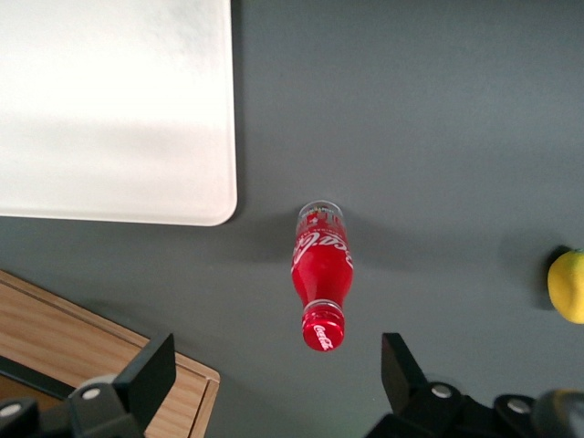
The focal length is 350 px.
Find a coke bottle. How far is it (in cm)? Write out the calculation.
Location: (321, 273)
Edges: (291, 276), (352, 276)
Size in pixels = 352 - 291 = 61 px
Actual size ≈ 4.8 cm
Depth = focal length × actual size / size in pixels = 350 × 4.8 / 61 = 27.5 cm
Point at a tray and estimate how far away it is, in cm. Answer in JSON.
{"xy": [109, 109], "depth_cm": 34.5}
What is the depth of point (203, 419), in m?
0.42
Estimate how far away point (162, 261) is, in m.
0.41
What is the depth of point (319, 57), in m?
0.32
